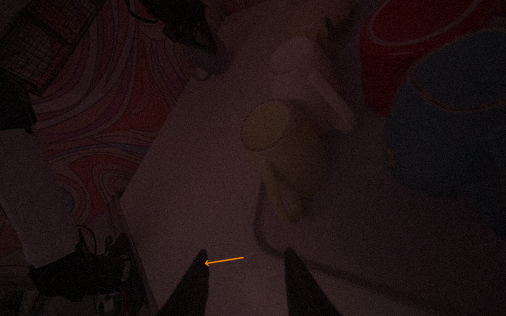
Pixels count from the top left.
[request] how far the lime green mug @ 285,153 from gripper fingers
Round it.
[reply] Something like 9 centimetres.
